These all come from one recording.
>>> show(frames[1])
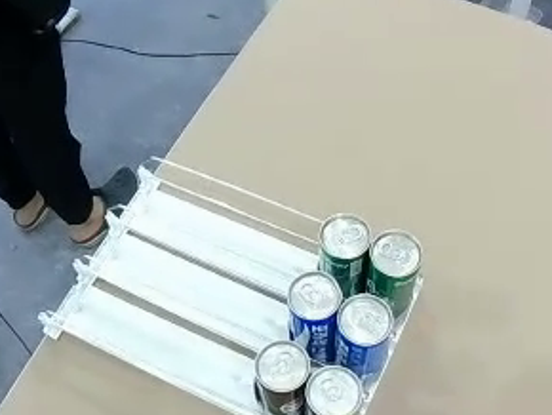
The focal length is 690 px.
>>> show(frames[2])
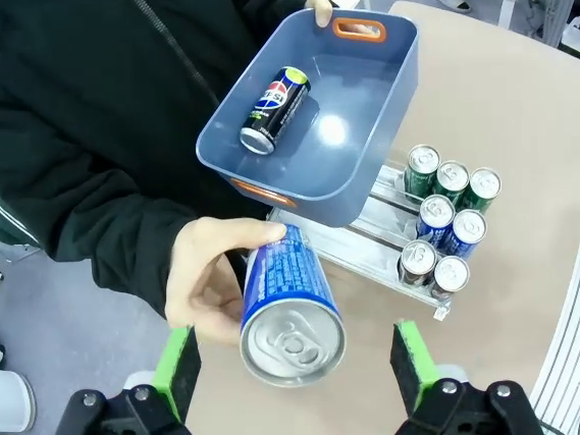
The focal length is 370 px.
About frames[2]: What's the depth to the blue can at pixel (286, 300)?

17.7 centimetres

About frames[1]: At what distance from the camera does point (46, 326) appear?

77.3 centimetres

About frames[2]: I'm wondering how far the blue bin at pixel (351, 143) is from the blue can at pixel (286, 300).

32.6 centimetres

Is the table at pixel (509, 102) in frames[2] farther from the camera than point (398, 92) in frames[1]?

no

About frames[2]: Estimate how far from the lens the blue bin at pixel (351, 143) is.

46.2 centimetres

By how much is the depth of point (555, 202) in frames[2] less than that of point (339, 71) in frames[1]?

37.9 centimetres

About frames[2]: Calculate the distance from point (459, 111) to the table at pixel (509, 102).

13.1 centimetres

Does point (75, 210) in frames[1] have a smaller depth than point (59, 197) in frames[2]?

no

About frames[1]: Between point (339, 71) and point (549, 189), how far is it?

33.9 centimetres

